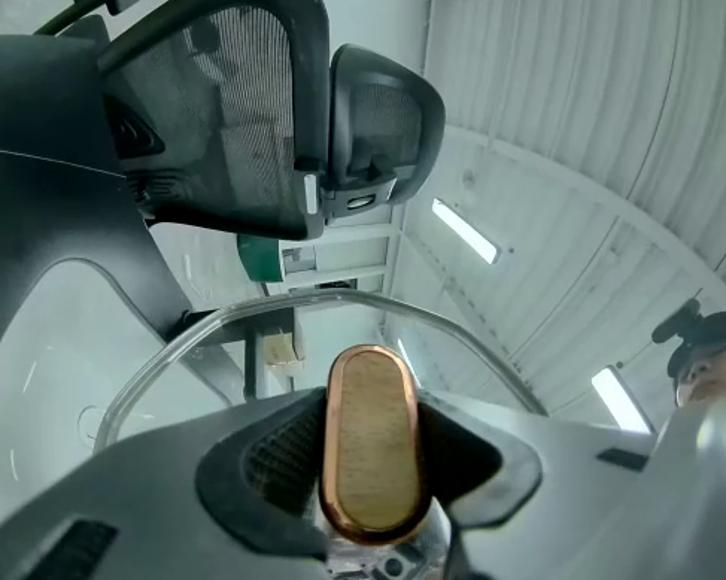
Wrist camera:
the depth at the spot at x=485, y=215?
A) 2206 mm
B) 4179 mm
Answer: A)
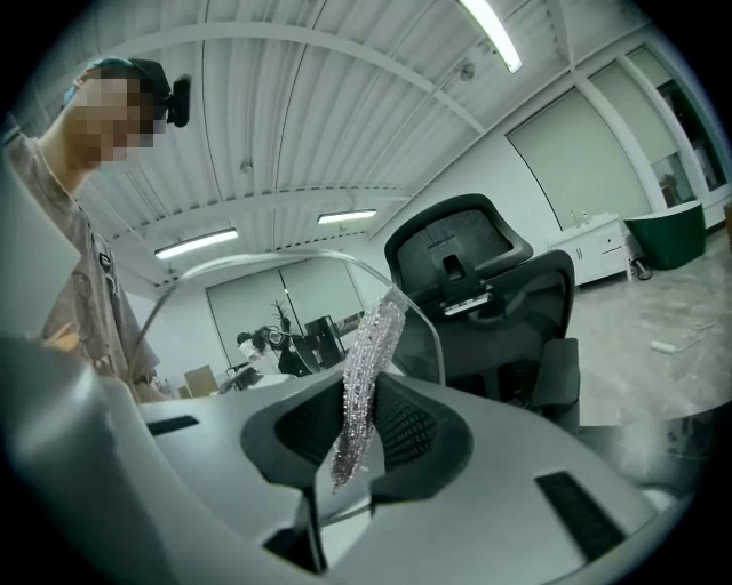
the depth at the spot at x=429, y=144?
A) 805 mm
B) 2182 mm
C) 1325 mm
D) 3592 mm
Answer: B)
